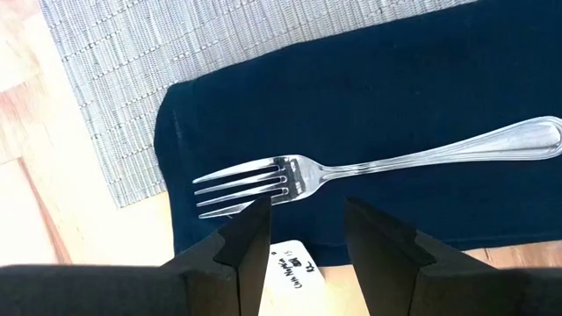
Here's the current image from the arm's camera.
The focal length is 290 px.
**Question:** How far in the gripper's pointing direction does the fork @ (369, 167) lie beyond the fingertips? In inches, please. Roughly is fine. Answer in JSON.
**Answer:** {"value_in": 2}

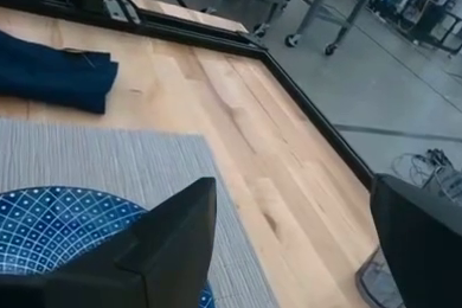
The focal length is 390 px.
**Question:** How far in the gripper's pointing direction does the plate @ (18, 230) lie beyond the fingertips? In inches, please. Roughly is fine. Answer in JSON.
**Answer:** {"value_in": 6}

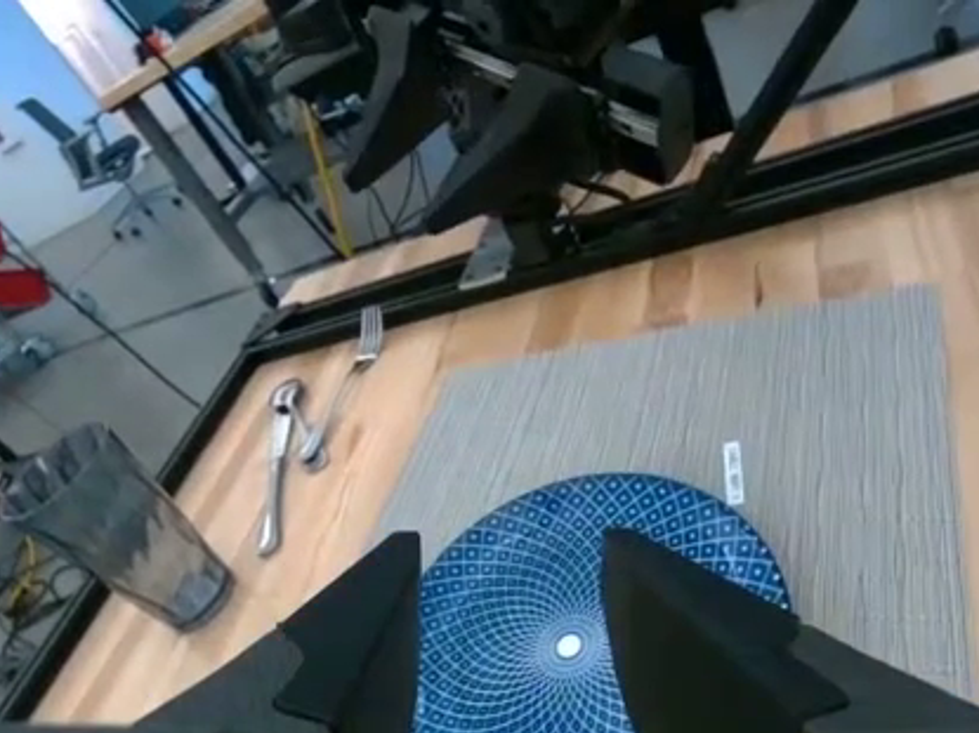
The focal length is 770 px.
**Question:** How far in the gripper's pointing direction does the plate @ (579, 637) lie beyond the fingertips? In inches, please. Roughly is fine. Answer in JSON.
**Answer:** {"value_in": 10}

